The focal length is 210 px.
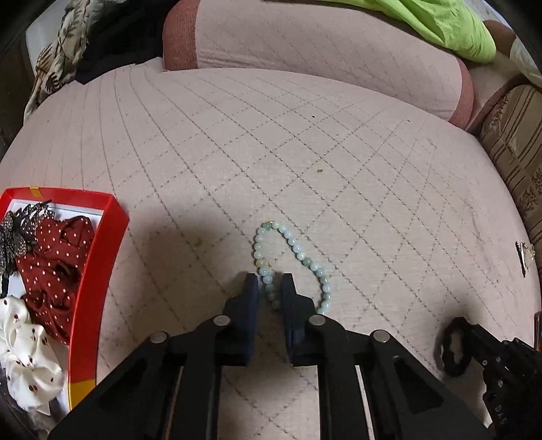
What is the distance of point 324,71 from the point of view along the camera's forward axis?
1.039ft

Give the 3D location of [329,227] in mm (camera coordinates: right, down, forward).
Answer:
(43, 1, 147)

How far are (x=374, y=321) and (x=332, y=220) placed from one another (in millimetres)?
79

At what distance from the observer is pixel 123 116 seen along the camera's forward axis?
199 millimetres

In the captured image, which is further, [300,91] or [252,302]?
[300,91]

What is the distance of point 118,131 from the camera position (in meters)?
0.18

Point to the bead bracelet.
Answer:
(297, 248)

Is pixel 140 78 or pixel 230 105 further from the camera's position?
pixel 140 78

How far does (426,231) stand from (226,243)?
0.582ft

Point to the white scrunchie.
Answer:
(23, 359)

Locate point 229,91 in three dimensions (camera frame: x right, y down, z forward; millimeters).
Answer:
(-54, -180, 232)

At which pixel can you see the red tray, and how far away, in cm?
(101, 271), 10.0 cm

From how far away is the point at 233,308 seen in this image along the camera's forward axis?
90 millimetres

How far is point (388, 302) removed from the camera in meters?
0.12

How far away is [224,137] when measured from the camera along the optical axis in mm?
181

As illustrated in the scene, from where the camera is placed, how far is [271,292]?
12.2 centimetres

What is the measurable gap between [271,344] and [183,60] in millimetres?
480

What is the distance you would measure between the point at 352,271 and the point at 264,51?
0.40m

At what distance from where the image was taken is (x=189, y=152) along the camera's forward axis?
0.555 ft
